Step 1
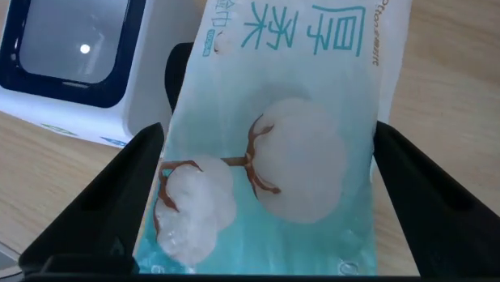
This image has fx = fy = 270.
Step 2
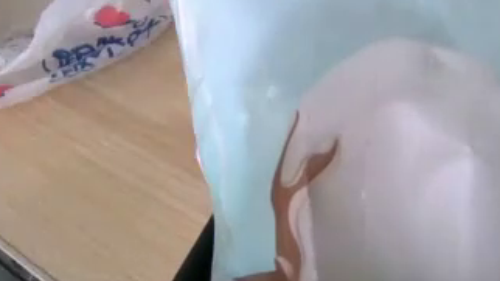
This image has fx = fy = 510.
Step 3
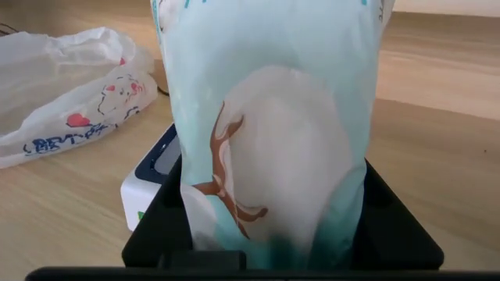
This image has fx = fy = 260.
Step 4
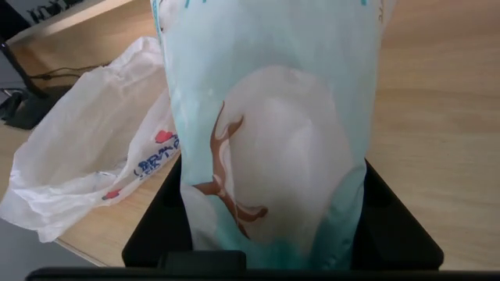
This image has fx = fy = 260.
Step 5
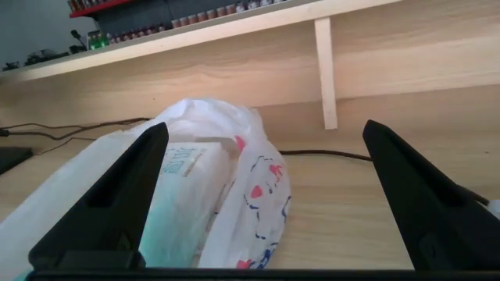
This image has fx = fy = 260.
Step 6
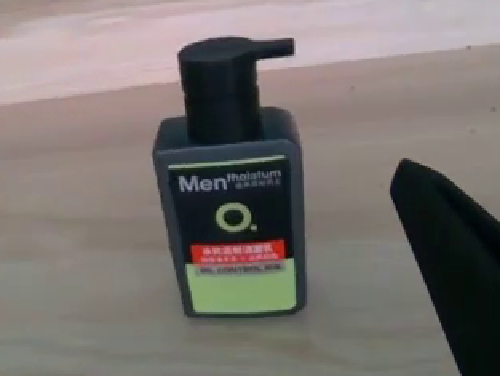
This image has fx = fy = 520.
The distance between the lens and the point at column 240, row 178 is 9 inches.
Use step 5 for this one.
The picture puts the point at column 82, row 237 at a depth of 3 inches.
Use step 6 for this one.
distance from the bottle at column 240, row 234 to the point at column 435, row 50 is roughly 14 inches
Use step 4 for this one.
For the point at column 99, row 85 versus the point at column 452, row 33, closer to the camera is the point at column 452, row 33.
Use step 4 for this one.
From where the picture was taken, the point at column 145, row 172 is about 12 inches away.
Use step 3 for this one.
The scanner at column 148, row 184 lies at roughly 6 inches from the camera.
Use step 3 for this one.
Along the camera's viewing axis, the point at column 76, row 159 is 11 inches out.
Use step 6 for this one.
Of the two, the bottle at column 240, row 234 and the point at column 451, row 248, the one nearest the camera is the point at column 451, row 248.
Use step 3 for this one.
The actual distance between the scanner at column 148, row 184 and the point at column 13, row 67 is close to 16 inches.
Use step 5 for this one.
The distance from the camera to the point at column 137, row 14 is 76 inches.
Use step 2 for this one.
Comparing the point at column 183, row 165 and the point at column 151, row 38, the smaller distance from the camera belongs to the point at column 183, row 165.
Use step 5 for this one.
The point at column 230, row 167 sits 12 inches from the camera.
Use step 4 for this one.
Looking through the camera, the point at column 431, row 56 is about 11 inches away.
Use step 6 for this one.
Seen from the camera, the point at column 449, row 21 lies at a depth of 20 inches.
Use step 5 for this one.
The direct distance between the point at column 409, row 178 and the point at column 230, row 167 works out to 9 inches.
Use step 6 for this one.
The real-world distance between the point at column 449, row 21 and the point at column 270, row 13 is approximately 6 inches.
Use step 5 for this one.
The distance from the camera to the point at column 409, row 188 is 3 inches.
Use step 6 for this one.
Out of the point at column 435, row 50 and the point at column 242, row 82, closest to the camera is the point at column 242, row 82.
